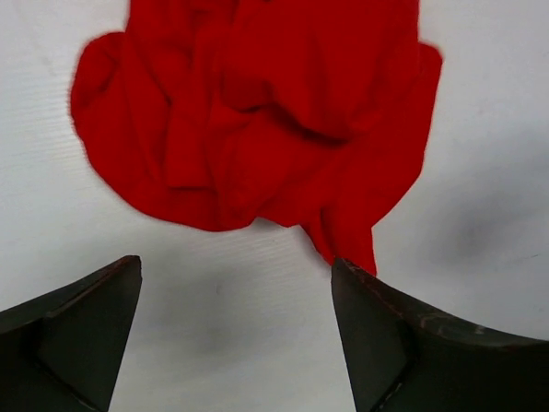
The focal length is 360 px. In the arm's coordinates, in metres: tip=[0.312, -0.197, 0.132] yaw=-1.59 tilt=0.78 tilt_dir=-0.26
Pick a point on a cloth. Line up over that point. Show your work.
Cloth: pixel (224, 112)
Going straight down, the gripper lands at: (204, 226)
Offset right in the image: about 0.009 m
Offset up in the image: about 0.072 m
Image right, in the arm's axes = (cos(yaw), sin(yaw)) = (cos(-1.59), sin(-1.59)) = (-0.019, -1.000)
Image up, in the arm's axes = (-sin(yaw), cos(yaw)) = (1.000, -0.019)
Move = offset right * image right + offset up * image up = 0.009 * (-0.019, -1.000) + 0.072 * (1.000, -0.019) = (0.072, -0.010) m
New position = tip + move = (0.312, -0.197) + (0.072, -0.010) = (0.384, -0.207) m
Length of the move = sqrt(0.072^2 + (-0.010)^2) = 0.073 m
Lined up already (within 0.02 m)? 0.073 >= 0.02, so no
